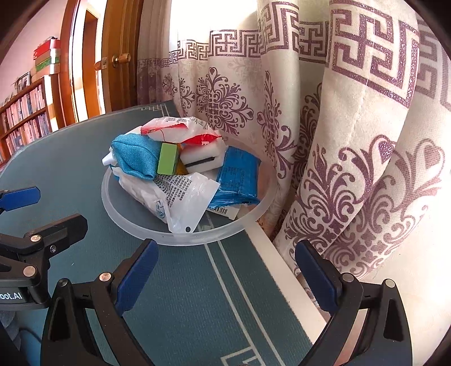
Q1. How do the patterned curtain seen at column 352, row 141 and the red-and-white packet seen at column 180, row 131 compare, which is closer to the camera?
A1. The patterned curtain is in front.

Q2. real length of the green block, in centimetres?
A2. Around 2.9 cm, longest side.

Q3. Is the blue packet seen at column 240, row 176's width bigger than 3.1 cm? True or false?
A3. true

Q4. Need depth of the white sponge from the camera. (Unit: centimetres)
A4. Roughly 19.2 cm from the viewpoint.

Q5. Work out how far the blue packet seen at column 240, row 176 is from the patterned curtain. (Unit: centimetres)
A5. My estimate is 12.7 cm.

